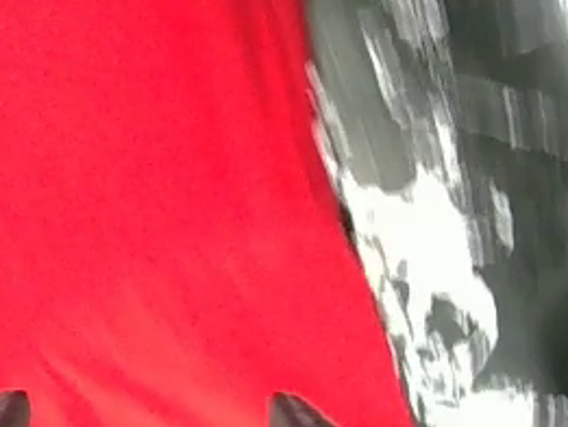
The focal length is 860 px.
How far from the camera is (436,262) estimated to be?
0.28 metres

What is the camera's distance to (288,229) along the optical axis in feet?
0.94

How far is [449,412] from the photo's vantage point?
0.32 m

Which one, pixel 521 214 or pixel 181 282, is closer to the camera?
pixel 521 214

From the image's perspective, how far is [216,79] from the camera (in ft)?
0.86

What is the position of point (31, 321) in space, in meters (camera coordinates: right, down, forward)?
(-0.098, 0.042, 0.321)

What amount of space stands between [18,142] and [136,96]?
0.151 ft

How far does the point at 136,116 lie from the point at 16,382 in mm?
138

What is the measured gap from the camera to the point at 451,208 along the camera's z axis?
0.27 meters

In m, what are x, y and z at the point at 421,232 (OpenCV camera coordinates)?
(0.042, 0.006, 0.280)

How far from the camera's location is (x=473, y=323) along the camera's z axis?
29.6 cm

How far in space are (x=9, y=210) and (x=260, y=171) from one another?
92mm

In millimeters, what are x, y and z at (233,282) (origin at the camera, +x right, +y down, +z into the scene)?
(-18, 24, 301)

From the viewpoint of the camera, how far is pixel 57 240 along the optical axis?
299 millimetres

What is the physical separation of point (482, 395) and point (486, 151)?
9.7 centimetres

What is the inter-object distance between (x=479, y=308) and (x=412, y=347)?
0.03 metres

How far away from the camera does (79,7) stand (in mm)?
254

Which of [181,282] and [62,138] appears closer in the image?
[62,138]

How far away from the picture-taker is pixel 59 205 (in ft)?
0.96

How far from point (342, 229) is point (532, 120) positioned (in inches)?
2.58
